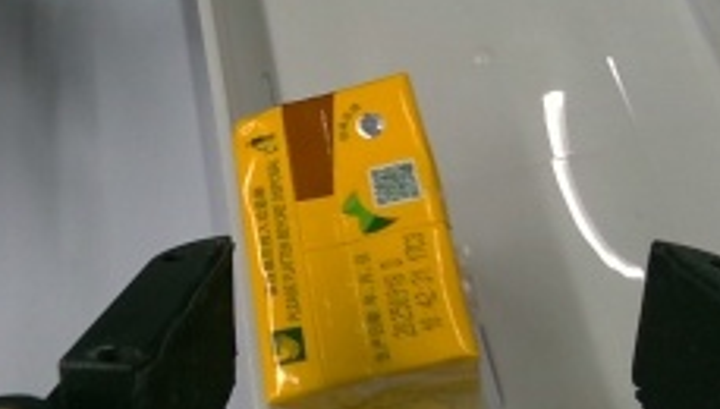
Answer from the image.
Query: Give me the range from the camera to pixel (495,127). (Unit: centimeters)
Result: 26.5 cm
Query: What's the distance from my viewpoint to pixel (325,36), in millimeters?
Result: 294 mm
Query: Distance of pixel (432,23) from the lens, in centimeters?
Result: 29.0 cm
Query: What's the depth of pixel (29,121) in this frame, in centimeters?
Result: 29.5 cm
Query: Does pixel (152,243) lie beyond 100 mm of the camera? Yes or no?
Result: Yes
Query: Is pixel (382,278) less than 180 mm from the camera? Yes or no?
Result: Yes
